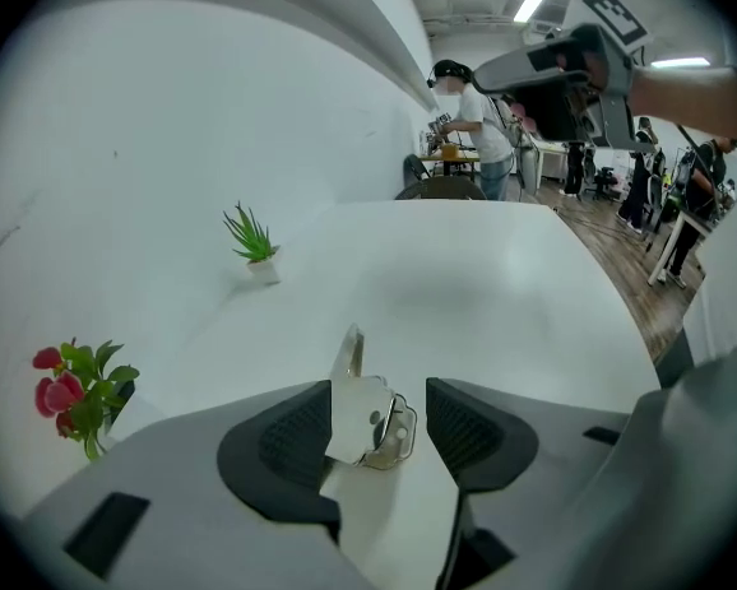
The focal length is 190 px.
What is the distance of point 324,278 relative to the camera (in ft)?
0.945

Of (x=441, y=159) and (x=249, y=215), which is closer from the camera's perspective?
(x=249, y=215)

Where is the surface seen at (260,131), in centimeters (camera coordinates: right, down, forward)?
(-22.9, -33.8, 30.0)

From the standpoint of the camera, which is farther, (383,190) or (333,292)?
(383,190)

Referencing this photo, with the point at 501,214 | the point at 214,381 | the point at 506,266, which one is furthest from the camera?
the point at 501,214

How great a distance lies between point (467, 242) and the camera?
11.47 inches

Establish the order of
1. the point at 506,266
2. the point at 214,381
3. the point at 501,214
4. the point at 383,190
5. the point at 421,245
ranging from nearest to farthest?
the point at 214,381
the point at 506,266
the point at 421,245
the point at 501,214
the point at 383,190

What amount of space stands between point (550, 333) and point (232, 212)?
500 mm

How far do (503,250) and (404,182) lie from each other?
1384 mm

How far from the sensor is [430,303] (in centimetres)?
21.5

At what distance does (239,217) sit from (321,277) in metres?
0.211

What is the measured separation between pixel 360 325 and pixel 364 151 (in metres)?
0.833

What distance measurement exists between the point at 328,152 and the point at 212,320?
1.835 ft

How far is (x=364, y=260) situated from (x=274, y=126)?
1.251 feet

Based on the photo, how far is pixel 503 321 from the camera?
177 millimetres

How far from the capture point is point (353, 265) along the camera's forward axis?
0.300 metres

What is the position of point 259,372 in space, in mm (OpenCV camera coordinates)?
(-117, 84, 185)

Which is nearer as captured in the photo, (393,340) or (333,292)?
(393,340)

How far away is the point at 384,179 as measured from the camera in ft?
3.185

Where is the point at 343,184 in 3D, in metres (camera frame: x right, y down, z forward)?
(-0.091, -0.392, 0.623)

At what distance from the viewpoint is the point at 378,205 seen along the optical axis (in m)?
0.500

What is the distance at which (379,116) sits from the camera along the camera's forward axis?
800 mm

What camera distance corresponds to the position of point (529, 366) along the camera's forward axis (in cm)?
13.8
